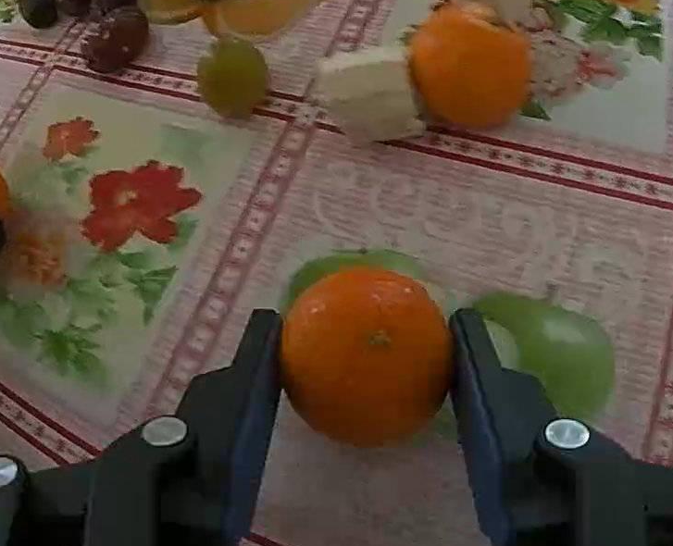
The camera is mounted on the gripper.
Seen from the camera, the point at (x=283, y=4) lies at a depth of 19.2 cm.
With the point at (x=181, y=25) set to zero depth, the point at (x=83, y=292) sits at -3.6 cm.
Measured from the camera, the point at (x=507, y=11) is 16.3 cm away.
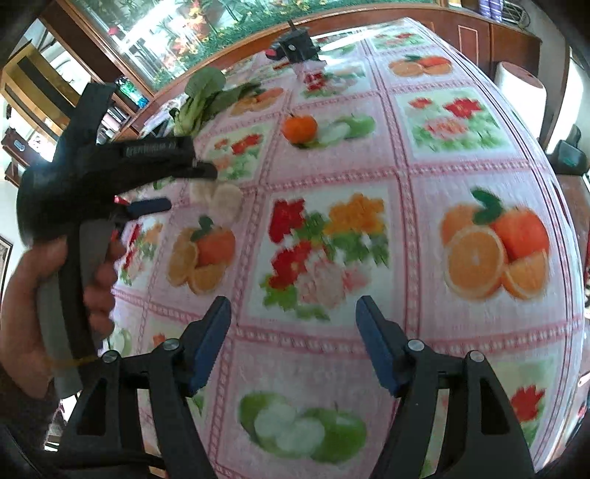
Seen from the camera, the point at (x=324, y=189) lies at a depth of 17.2 cm.
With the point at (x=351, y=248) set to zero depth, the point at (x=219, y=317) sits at -4.9 cm.
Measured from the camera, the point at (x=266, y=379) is 12.9 cm away.
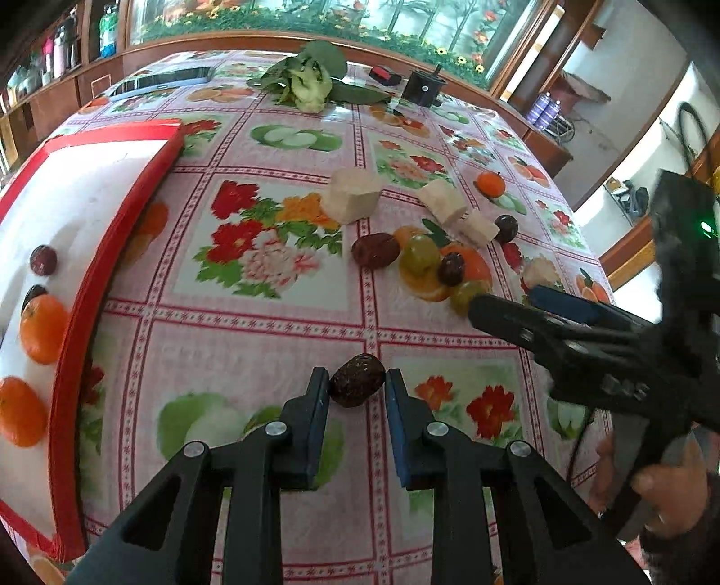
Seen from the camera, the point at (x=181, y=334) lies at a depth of 11.7 cm.
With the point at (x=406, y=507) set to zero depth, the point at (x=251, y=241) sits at 4.6 cm.
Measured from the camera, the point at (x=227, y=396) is 11.2 cm away.
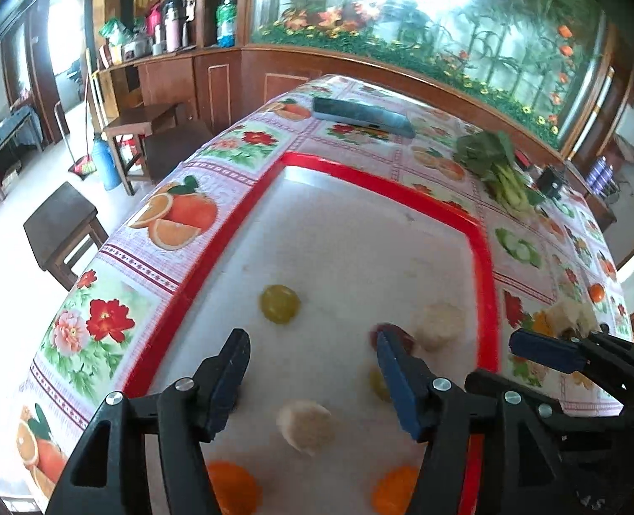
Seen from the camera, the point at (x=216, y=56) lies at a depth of 89.8 cm.
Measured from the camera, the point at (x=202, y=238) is 18.4 cm away.
